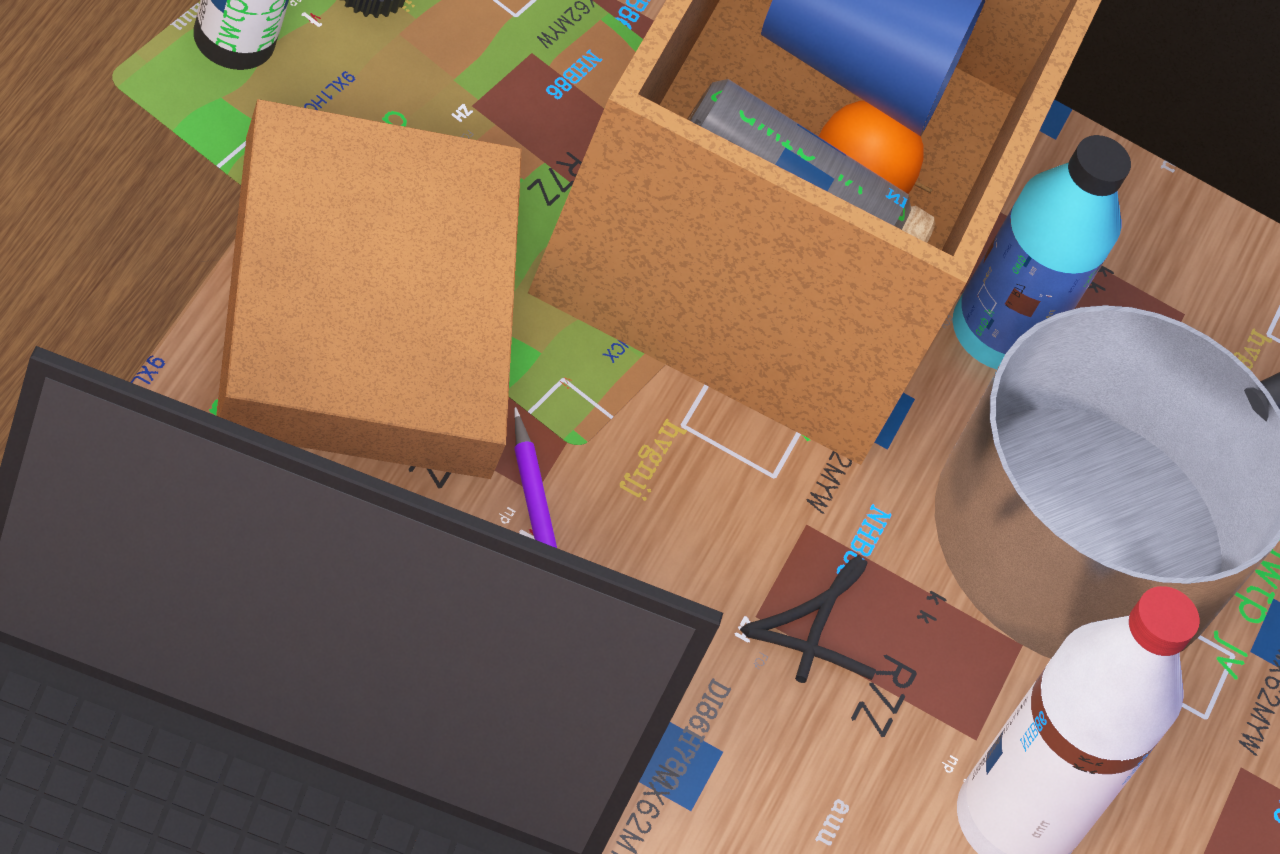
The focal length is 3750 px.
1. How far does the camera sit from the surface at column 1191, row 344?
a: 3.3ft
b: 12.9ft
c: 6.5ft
c
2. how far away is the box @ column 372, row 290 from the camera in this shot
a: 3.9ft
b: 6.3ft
b
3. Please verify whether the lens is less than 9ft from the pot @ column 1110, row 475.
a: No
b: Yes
b
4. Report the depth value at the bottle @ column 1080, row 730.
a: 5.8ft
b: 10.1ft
a
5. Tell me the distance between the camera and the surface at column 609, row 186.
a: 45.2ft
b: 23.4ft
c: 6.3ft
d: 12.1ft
c
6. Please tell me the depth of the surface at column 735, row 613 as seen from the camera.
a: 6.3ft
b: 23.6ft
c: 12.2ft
a
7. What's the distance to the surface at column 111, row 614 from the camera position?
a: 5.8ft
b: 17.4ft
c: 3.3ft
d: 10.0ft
a
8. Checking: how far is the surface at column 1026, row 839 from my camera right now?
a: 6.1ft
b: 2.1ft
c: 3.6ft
a
